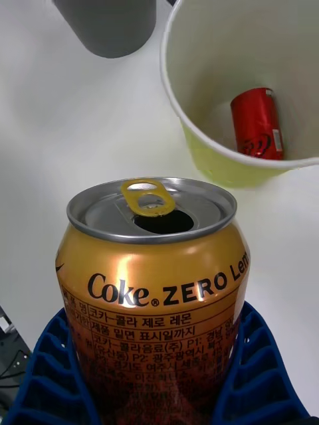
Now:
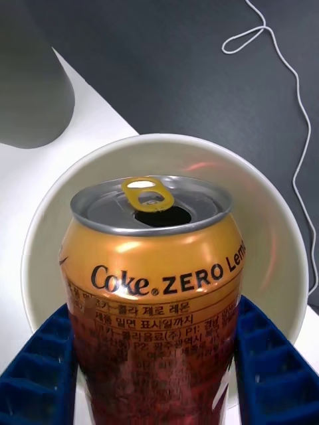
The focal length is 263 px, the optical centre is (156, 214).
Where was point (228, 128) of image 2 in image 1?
hidden
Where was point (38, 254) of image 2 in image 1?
[168, 53]
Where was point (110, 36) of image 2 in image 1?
hidden
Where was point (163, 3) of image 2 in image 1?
out of view
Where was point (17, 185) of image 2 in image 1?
[99, 92]
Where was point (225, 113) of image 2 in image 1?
hidden
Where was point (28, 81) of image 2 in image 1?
out of view
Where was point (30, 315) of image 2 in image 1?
[166, 87]
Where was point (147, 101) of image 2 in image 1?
hidden
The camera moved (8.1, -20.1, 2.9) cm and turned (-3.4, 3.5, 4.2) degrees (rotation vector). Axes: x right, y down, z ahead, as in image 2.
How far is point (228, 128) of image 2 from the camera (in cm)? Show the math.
Match in image 1: hidden, so can't triangulate
Depth by eye: about 115.7 cm
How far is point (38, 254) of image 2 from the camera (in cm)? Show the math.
Match in image 1: (168, 53)
Lens distortion: too large to triangulate
Depth by eye: about 21.0 cm
